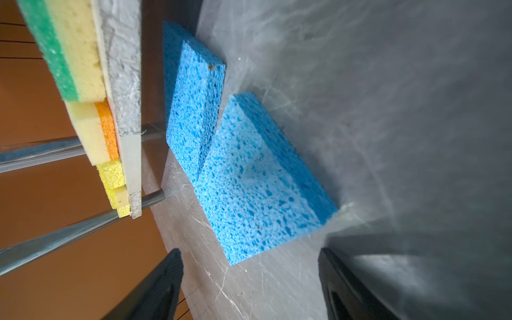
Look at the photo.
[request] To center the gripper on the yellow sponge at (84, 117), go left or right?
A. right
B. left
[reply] B. left
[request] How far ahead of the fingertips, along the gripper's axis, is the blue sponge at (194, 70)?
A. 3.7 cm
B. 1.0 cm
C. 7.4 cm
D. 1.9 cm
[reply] C. 7.4 cm
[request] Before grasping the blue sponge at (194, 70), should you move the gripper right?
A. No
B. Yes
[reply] A. No
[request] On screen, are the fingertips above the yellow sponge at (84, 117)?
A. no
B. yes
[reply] A. no
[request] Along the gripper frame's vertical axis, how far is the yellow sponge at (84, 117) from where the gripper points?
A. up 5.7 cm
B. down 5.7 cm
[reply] A. up 5.7 cm
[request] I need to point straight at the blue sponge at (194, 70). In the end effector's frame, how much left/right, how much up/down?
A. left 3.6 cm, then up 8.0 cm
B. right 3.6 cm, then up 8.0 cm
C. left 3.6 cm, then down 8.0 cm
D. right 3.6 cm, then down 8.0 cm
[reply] A. left 3.6 cm, then up 8.0 cm
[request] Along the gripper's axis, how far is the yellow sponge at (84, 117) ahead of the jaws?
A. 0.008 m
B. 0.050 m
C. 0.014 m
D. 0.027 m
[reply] B. 0.050 m
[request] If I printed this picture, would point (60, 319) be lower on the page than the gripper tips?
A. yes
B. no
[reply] A. yes
